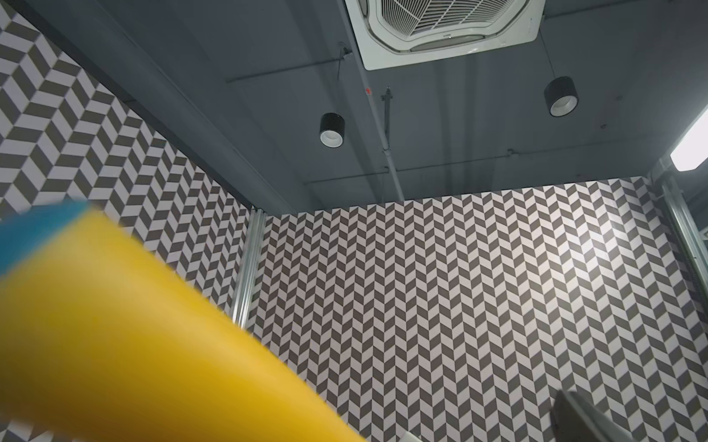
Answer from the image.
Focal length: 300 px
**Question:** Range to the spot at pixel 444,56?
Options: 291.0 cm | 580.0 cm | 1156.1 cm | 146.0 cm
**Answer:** 146.0 cm

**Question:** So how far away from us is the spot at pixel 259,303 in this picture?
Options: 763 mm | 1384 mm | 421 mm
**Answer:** 763 mm

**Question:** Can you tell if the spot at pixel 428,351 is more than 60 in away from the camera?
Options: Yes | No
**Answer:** No

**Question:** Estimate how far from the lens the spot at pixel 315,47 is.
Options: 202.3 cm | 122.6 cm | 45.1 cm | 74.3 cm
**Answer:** 202.3 cm

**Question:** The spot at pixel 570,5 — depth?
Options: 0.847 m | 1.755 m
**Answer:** 1.755 m

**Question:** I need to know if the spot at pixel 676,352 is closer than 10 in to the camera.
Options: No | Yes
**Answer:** No

